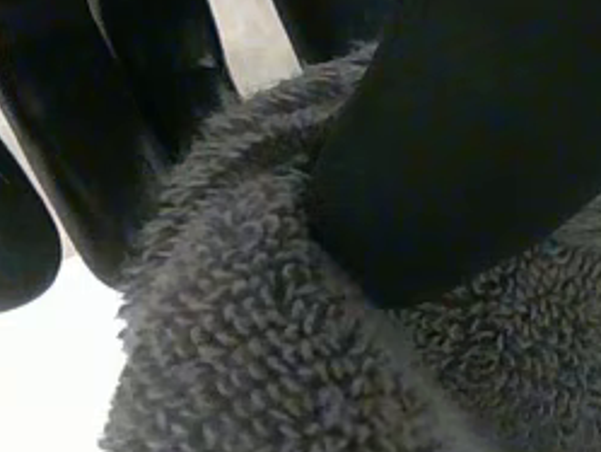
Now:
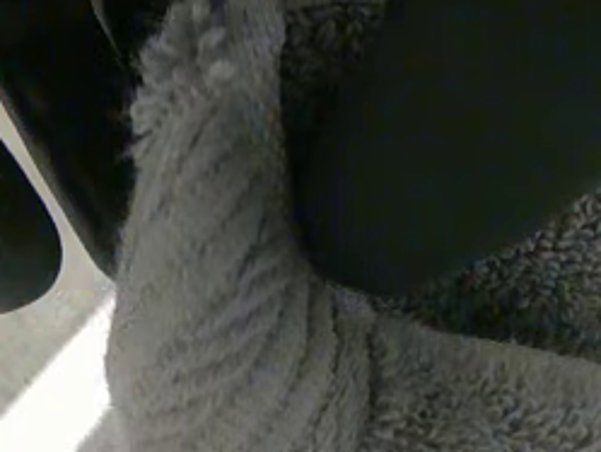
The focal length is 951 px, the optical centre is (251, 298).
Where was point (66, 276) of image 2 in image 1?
hidden
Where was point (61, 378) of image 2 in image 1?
out of view
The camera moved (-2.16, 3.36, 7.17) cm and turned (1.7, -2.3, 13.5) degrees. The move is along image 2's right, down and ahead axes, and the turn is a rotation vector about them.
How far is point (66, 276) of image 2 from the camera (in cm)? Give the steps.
In image 1: hidden, so can't triangulate
Depth ≈ 63.7 cm
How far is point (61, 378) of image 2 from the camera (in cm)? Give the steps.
In image 1: out of view, so can't triangulate
Depth ≈ 59.1 cm
